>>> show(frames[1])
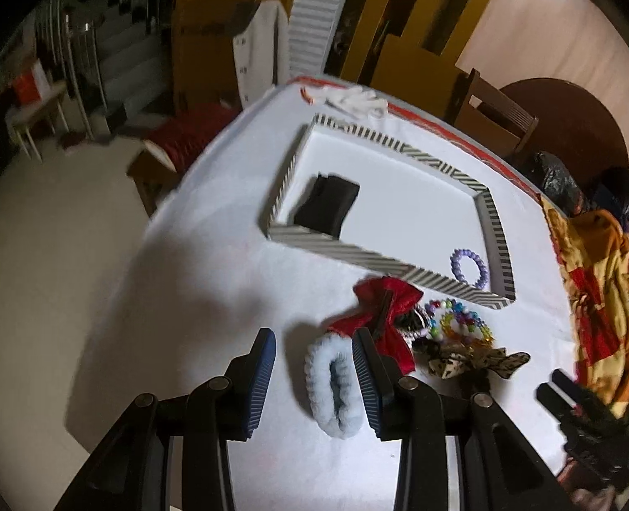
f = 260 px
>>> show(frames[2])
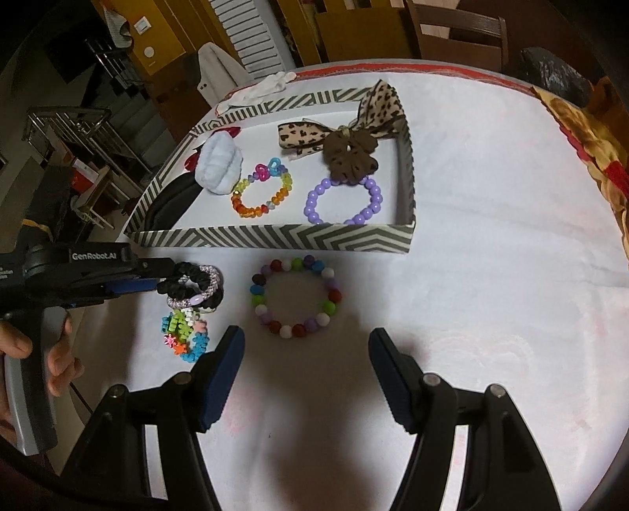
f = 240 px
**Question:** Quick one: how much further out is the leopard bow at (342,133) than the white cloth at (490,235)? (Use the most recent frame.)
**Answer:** 0.070m.

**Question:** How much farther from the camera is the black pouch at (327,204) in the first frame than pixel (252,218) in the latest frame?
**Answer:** 0.039m.

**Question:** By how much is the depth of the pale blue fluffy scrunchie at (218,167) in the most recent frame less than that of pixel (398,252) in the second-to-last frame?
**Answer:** 0.061m.

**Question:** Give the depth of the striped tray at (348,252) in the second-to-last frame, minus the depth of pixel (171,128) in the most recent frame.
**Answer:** -0.651m.

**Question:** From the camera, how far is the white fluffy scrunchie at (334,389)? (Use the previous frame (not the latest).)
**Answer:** 0.178m.

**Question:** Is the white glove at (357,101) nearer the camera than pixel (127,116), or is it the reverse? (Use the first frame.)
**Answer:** The white glove at (357,101).

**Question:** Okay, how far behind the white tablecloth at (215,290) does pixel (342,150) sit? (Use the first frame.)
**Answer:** 0.141m.

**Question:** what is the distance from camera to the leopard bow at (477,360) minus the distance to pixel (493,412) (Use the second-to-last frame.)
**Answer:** 0.178m.

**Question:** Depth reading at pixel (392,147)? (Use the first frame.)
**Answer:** 0.374m.

